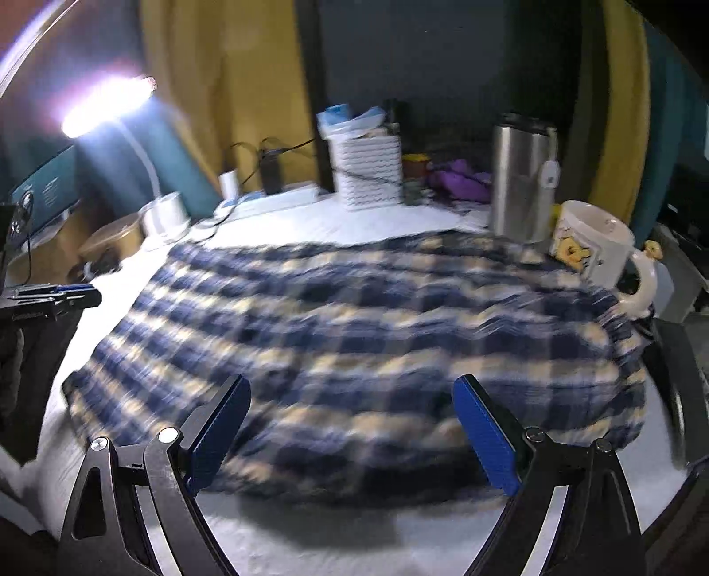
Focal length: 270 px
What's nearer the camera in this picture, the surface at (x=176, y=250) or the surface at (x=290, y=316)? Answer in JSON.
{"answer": "surface at (x=290, y=316)"}
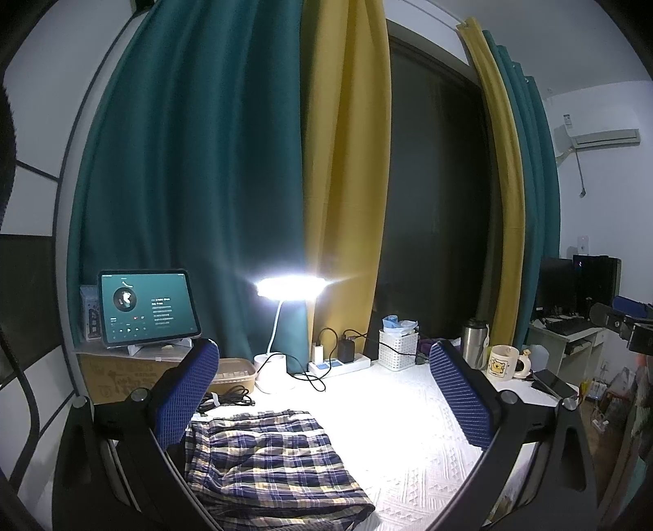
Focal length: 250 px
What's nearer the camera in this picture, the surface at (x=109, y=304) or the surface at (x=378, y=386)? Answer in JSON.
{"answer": "surface at (x=109, y=304)"}
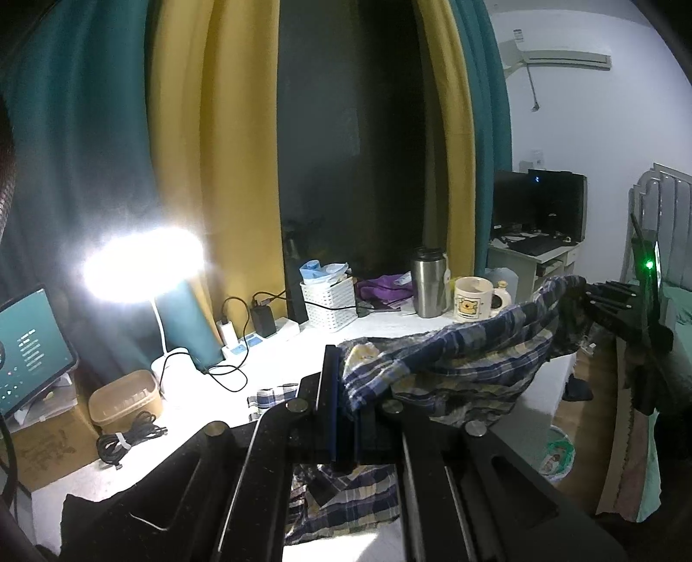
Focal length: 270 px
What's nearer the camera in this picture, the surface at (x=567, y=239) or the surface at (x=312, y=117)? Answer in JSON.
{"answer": "surface at (x=312, y=117)"}
